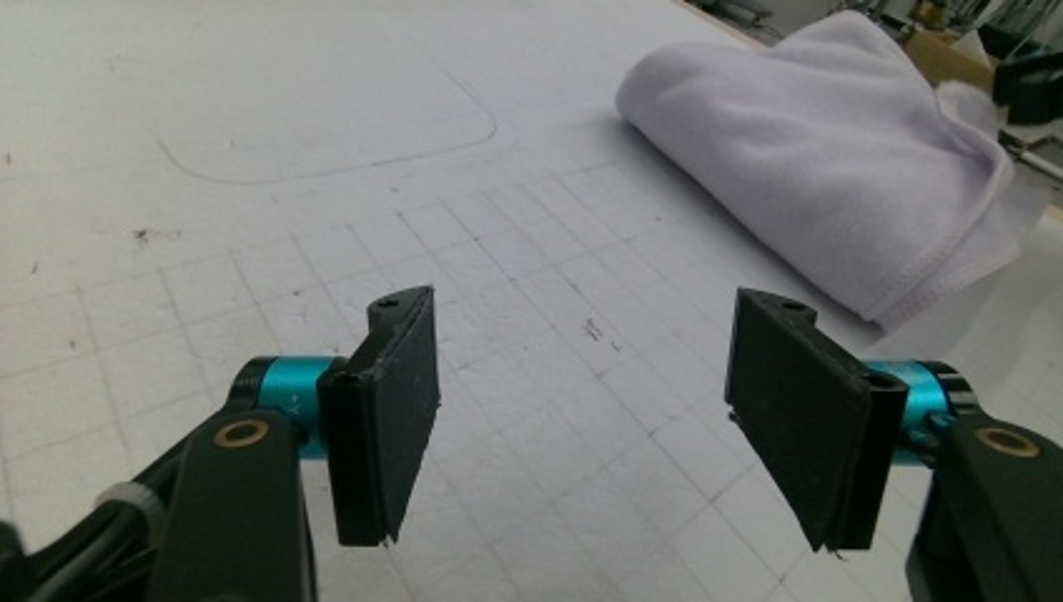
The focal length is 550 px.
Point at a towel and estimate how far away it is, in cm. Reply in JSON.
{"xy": [828, 164], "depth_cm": 22.9}
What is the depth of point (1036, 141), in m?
2.69
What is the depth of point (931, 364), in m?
0.08
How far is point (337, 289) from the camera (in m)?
0.17
